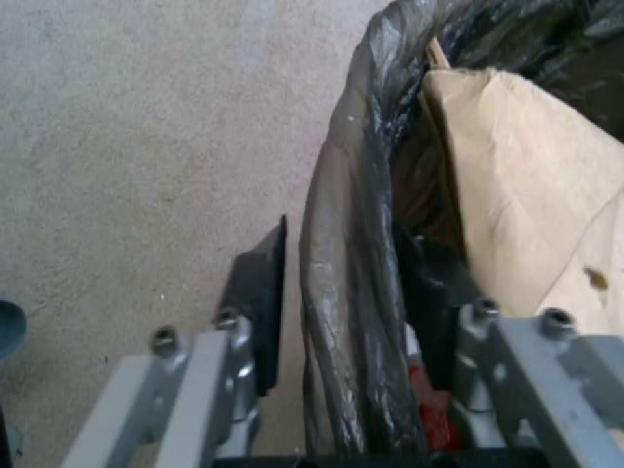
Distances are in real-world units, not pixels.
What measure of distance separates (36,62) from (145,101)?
145mm

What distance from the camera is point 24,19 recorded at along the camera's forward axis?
428 mm

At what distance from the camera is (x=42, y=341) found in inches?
11.45

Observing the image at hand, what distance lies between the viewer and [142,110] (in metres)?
0.399

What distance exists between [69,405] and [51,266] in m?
0.104

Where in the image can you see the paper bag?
(533,207)

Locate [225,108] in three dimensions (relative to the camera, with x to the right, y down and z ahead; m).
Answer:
(-0.115, -0.129, 0.422)

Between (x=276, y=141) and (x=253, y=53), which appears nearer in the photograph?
(x=276, y=141)

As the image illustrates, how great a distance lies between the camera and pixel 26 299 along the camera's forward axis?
29.9 cm

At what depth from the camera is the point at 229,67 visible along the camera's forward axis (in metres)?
0.452

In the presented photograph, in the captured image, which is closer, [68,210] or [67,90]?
[68,210]

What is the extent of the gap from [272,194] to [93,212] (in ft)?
0.636

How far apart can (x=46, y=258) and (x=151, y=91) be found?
197mm

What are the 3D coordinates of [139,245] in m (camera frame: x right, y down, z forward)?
(-0.182, 0.006, 0.333)

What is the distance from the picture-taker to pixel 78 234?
326 millimetres

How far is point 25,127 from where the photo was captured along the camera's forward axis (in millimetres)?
365

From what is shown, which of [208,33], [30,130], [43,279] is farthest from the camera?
[208,33]

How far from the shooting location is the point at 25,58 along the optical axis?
40.3cm
